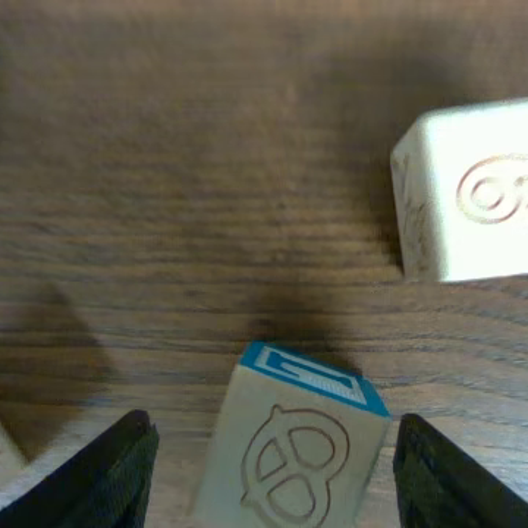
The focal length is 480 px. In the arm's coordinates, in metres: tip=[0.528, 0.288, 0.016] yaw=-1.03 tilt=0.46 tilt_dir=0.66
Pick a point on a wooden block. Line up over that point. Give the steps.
Wooden block: at (302, 420)
Going straight down, the gripper lands at: (270, 437)
Offset right in the picture ~ 0.006 m
Offset up in the picture ~ 0.007 m
Picture right, in the arm's axes = (cos(yaw), sin(yaw)) = (cos(-1.03), sin(-1.03)) = (0.515, -0.857)
Picture up, in the arm's axes = (-sin(yaw), cos(yaw)) = (0.857, 0.515)
Move = offset right * picture right + offset up * picture up = 0.006 * (0.515, -0.857) + 0.007 * (0.857, 0.515) = (0.009, -0.002) m
Target = tip + move = (0.528, 0.288) + (0.009, -0.002) = (0.537, 0.286) m
Distance to move = sqrt(0.009**2 + (-0.002)**2) = 0.009 m
Lined up to begin with (within 0.02 m)? 0.009 < 0.02, so yes
